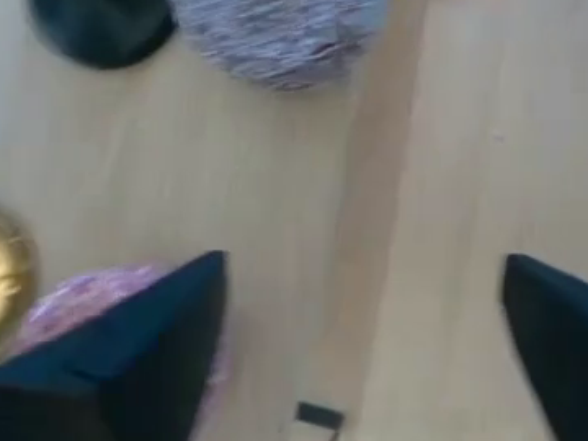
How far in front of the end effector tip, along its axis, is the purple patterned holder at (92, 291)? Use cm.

3.9 cm

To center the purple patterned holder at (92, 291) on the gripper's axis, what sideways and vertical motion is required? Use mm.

76 mm left; 28 mm down

